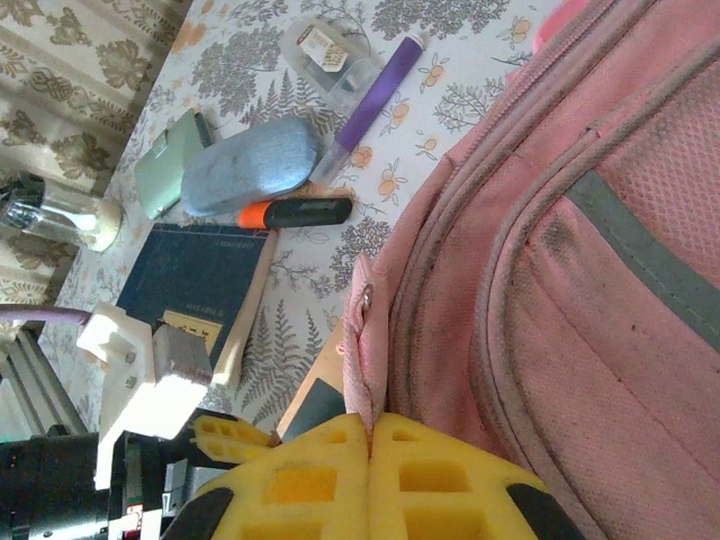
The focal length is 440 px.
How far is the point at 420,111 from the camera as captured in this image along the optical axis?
31.6cm

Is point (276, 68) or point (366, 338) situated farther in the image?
point (276, 68)

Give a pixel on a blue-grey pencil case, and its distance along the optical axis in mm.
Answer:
(250, 163), 357 mm

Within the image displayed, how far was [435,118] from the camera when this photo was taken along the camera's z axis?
307mm

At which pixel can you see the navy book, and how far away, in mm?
[191, 287], 394 mm

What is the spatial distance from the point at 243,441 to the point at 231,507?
0.234 m

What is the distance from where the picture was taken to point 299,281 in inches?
13.45

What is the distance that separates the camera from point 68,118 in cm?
58.3

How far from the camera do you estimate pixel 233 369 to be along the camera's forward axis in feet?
1.116

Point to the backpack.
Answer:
[585,280]

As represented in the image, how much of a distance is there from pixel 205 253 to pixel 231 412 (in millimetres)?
144

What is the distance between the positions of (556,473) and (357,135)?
0.909ft

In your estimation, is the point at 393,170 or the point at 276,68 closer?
the point at 393,170

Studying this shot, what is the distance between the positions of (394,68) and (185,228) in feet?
0.831

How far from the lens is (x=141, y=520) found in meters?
0.200

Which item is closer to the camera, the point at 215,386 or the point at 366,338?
the point at 366,338

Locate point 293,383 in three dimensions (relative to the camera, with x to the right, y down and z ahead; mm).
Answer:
(-51, 83, 321)

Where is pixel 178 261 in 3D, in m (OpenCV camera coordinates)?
(-0.178, -0.008, 0.421)

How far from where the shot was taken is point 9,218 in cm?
45.2

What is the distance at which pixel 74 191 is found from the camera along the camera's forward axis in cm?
50.2
